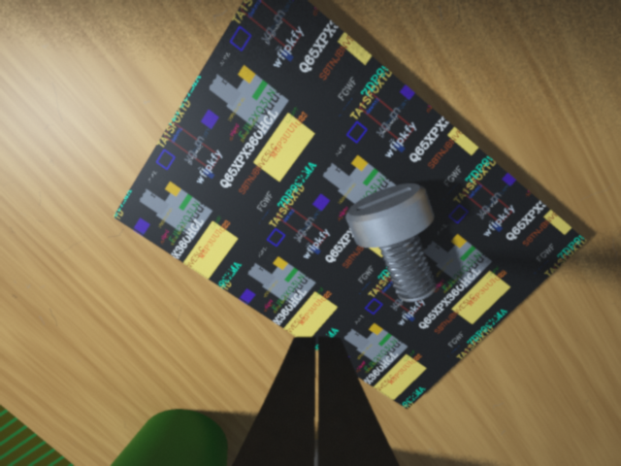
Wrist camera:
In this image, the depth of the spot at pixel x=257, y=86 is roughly 17.3 cm.
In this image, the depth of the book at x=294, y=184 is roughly 18.7 cm.
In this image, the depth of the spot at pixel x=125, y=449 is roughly 22.7 cm.
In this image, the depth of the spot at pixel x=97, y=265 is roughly 22.2 cm.
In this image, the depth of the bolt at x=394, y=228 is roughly 15.4 cm.
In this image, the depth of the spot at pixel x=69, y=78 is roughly 18.9 cm.
